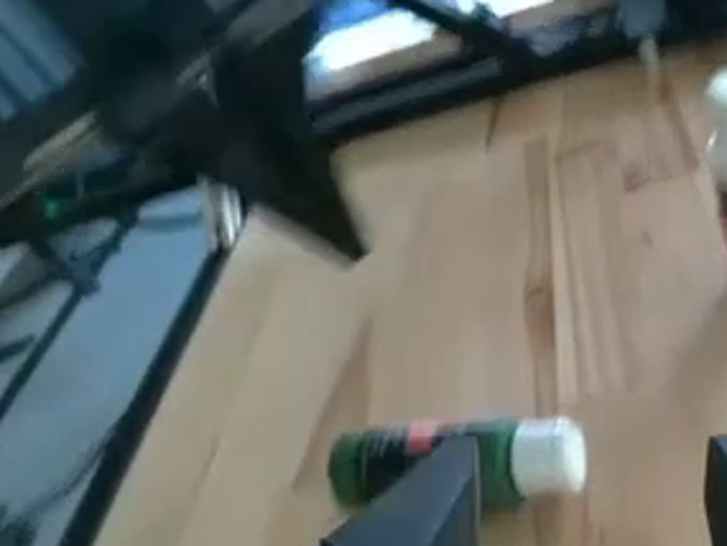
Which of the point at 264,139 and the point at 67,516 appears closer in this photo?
the point at 264,139

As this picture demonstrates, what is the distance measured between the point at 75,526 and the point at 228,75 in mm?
262

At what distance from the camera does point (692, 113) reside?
493 mm

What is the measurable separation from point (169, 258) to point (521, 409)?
13.70 inches

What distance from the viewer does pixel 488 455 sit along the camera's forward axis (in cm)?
30.1

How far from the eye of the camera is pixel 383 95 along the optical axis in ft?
2.217

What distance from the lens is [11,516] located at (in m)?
0.396

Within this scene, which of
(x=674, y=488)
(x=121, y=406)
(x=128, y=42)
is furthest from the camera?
(x=121, y=406)

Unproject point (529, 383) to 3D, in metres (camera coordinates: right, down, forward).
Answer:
(0.075, 0.050, 0.365)

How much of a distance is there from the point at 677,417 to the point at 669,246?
11.8cm

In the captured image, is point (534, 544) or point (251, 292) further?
point (251, 292)

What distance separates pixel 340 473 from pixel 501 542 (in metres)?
0.072

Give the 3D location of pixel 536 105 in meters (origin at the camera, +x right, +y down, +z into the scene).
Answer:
(0.126, -0.120, 0.589)

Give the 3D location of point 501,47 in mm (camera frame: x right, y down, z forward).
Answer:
(103, -167, 612)

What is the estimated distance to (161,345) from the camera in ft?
1.750

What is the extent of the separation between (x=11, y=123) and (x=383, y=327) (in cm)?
24.0

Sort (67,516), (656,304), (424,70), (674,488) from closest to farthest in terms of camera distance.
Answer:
1. (674,488)
2. (656,304)
3. (67,516)
4. (424,70)

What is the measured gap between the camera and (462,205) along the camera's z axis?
20.41 inches

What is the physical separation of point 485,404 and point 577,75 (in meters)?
0.330

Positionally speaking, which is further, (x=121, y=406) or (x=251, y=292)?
(x=251, y=292)

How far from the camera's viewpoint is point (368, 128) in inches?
26.20

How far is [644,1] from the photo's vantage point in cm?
59.3

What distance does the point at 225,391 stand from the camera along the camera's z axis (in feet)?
1.526
